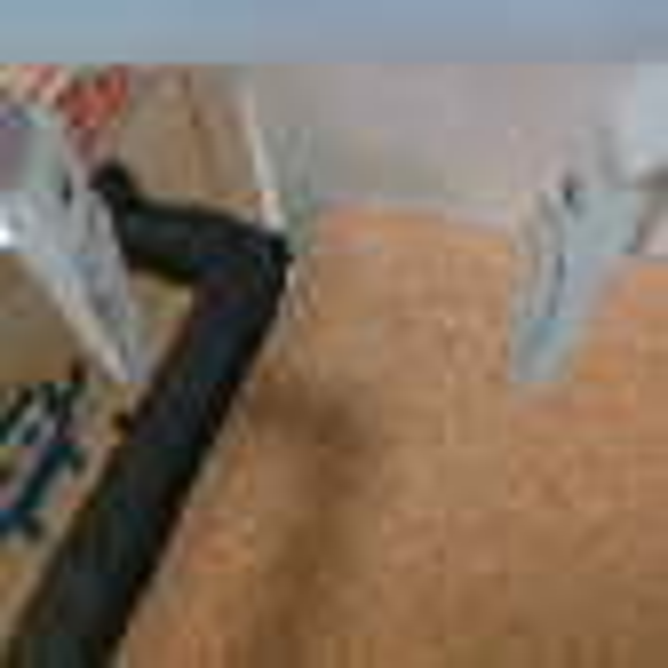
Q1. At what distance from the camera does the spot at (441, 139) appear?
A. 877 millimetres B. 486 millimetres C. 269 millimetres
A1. B

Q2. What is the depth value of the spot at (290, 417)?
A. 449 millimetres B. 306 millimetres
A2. A

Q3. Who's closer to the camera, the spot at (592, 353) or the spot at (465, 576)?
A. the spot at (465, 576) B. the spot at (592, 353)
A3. A

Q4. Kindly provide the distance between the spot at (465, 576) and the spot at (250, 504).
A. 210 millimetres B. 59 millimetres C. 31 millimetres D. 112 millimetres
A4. D

